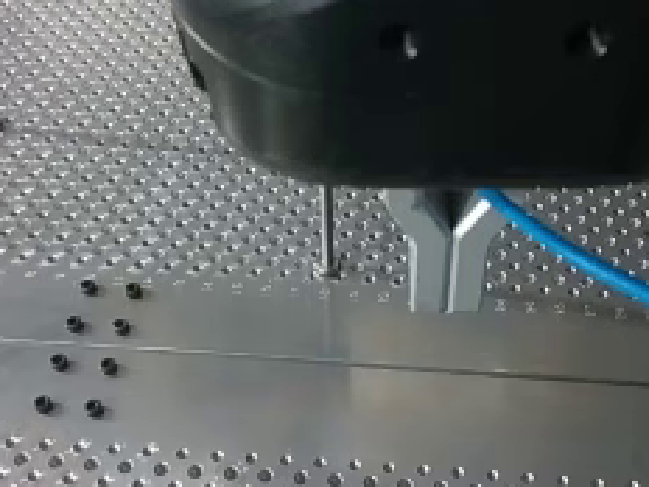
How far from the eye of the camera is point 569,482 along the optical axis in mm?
482

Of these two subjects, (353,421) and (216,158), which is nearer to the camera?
(353,421)

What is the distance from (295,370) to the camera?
540 millimetres

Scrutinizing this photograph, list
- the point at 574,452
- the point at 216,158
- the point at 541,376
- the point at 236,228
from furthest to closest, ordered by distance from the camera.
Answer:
the point at 216,158 → the point at 236,228 → the point at 541,376 → the point at 574,452

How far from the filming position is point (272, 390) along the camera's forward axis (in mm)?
530

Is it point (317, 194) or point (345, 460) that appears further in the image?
point (317, 194)

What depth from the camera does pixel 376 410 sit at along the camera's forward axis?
518 mm

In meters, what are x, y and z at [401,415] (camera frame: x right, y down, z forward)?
(0.047, 0.105, 0.516)

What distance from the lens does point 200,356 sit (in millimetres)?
548

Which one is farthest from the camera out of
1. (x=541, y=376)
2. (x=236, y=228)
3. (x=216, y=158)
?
(x=216, y=158)

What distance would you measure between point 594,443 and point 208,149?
36.5 cm

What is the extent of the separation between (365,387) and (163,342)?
13.4 cm

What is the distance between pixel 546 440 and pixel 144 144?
38.4 centimetres

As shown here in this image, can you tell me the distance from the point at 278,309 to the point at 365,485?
5.37 inches

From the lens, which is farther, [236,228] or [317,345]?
[236,228]

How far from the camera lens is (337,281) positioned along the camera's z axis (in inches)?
23.12

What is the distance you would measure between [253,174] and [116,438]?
233 millimetres

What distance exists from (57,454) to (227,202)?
8.59 inches

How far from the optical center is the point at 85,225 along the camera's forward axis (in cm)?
62.8

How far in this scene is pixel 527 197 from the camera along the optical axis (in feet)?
2.09

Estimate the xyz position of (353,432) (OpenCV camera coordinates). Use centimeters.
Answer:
(1.8, 11.3, 50.9)

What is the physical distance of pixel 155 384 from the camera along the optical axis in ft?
1.76

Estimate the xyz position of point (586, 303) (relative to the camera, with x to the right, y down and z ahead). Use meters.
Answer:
(0.177, 0.041, 0.567)
